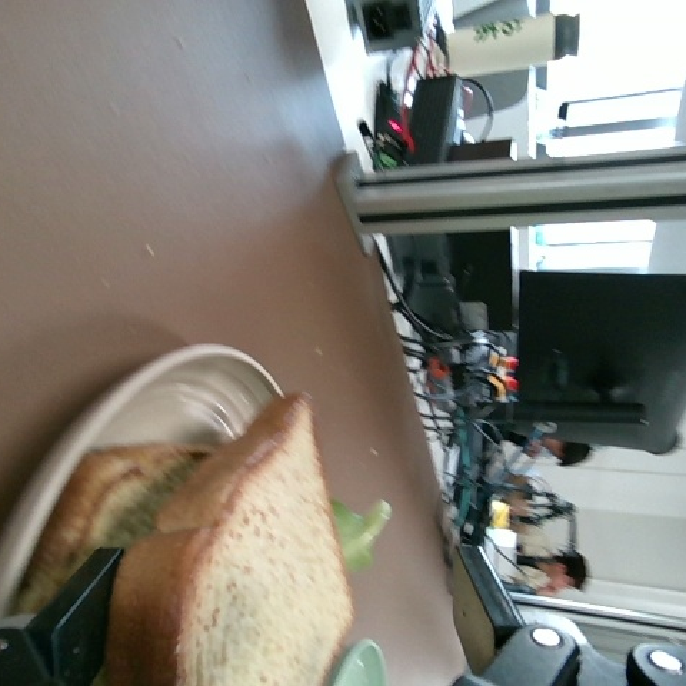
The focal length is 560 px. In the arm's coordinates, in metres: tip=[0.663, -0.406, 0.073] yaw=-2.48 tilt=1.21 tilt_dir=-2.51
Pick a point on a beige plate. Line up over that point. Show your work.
Beige plate: at (200, 393)
Spot straight below the gripper: (244, 549)
Error right in the picture ~ 0.060 m (measured in the arm's xy plane; from this camera angle, the point appears left of the landing spot)
Error up in the picture ~ 0.035 m
Picture right, in the arm's axes = (cos(yaw), sin(yaw)) = (cos(-2.48), sin(-2.48)) = (-0.789, -0.614)
Picture up, in the arm's axes = (-sin(yaw), cos(yaw)) = (0.614, -0.789)
Move = error right * picture right + error up * picture up = 0.060 * (-0.789, -0.614) + 0.035 * (0.614, -0.789) = (-0.026, -0.064) m
Goal = tip + move = (0.663, -0.406) + (-0.026, -0.064) = (0.637, -0.470) m
Length of the move = sqrt((-0.026)**2 + (-0.064)**2) = 0.069 m
Lined up before the move (within 0.02 m)? 0.069 >= 0.02, so no
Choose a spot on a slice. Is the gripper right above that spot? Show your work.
Slice: at (235, 596)
Spot straight below the gripper: (244, 549)
Error right in the picture ~ -0.010 m
Error up in the picture ~ -0.010 m
Picture right, in the arm's axes = (cos(yaw), sin(yaw)) = (cos(-2.48), sin(-2.48)) = (-0.789, -0.614)
Picture up, in the arm's axes = (-sin(yaw), cos(yaw)) = (0.614, -0.789)
Move = error right * picture right + error up * picture up = -0.010 * (-0.789, -0.614) + (-0.010) * (0.614, -0.789) = (0.002, 0.014) m
Goal = tip + move = (0.663, -0.406) + (0.002, 0.014) = (0.665, -0.392) m
Length of the move = sqrt(0.002**2 + 0.014**2) = 0.014 m
Lined up (within 0.02 m)? 0.014 < 0.02, so yes
